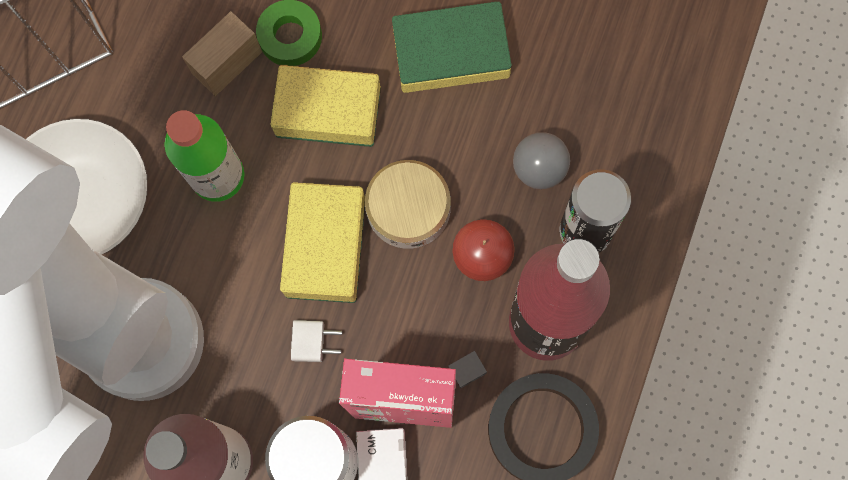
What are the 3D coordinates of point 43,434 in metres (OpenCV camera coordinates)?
(-0.268, 0.137, 0.824)

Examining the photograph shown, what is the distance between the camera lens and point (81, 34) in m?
1.243

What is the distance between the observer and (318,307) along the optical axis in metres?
1.171

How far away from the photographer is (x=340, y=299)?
1155 millimetres

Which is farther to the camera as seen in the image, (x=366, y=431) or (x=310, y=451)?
(x=366, y=431)

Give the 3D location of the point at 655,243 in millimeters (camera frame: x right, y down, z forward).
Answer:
(232, 4, 1178)

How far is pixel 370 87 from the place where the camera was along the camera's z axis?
46.54 inches

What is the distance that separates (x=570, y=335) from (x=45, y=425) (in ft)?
1.400

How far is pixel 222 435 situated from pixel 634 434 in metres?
0.953

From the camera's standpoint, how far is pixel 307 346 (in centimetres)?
114.7

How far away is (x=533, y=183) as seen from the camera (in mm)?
1157

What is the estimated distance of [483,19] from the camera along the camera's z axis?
47.33 inches

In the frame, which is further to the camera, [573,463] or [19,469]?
[573,463]

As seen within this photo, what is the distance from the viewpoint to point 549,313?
956mm

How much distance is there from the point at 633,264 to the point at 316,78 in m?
0.370

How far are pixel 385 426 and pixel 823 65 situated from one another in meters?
1.158

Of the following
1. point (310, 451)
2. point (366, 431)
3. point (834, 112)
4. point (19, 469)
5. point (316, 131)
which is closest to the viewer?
point (19, 469)
